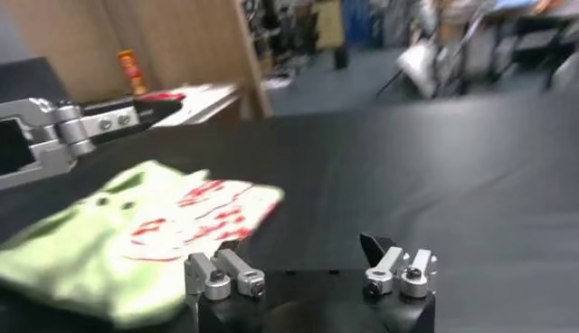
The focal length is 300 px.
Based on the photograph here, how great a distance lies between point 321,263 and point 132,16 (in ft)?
5.29

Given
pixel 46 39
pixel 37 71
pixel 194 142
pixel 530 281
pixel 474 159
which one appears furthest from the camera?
pixel 46 39

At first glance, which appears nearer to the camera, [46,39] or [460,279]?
[460,279]

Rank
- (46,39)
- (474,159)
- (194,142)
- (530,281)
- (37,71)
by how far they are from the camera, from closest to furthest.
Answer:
(530,281) < (474,159) < (194,142) < (37,71) < (46,39)

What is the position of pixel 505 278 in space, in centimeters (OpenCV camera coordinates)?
(18.5, 9.2, 25.5)

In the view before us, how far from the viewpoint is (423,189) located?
1.314 ft

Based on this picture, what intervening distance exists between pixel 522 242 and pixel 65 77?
2.13 m

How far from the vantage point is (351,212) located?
1.219ft

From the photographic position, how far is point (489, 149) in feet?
1.60

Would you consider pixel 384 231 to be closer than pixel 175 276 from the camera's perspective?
No

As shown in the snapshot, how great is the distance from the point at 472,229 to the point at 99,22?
7.102ft

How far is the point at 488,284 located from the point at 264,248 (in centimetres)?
21.1

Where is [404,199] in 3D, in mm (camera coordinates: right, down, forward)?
(147, 36, 385)

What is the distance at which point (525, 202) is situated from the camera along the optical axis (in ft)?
1.15

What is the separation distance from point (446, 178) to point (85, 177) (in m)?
0.63

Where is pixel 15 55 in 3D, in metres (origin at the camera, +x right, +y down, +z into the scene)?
(-1.394, -0.585, 1.496)

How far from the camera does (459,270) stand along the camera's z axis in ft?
0.88

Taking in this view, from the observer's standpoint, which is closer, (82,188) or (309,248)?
(309,248)

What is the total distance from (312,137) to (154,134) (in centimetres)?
43.8

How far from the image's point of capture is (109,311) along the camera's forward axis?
0.24 metres

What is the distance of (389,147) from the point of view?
0.54 metres

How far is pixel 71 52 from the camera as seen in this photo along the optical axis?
1669 millimetres

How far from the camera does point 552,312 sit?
223 mm
